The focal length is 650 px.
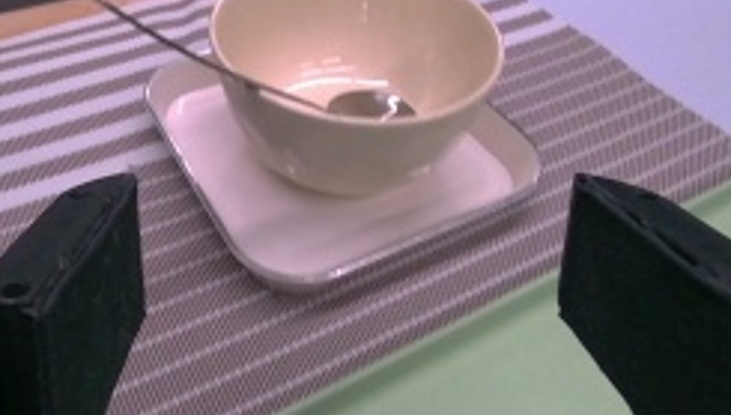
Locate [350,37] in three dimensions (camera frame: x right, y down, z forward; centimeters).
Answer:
(-0.8, -8.3, 31.5)

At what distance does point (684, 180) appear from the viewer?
1.095ft

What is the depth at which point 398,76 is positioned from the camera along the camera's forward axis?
0.320 m

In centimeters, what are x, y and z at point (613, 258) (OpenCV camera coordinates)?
(3.4, 0.7, 9.5)

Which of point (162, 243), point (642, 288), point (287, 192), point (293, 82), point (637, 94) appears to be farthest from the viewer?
point (637, 94)

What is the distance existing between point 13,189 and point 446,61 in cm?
20.2

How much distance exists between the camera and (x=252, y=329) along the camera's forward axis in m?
0.239

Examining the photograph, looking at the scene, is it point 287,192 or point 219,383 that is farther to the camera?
point 287,192

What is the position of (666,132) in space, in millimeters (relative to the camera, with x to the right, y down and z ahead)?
(156, -40, 358)

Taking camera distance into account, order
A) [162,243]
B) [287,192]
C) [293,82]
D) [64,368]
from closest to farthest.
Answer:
[64,368]
[162,243]
[287,192]
[293,82]

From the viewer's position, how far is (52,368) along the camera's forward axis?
66mm

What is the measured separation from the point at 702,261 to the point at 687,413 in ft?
0.060

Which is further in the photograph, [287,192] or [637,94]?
[637,94]

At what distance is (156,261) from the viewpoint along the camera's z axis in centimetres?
25.3

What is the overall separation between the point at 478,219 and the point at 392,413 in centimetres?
9.6

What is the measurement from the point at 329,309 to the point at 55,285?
186mm

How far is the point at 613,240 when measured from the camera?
0.095m

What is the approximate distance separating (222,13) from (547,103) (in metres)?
0.187

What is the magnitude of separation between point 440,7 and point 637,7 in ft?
0.704

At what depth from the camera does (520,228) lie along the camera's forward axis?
0.295 m

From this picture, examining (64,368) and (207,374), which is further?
(207,374)

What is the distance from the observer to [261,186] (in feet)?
0.942

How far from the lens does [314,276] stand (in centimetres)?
24.3
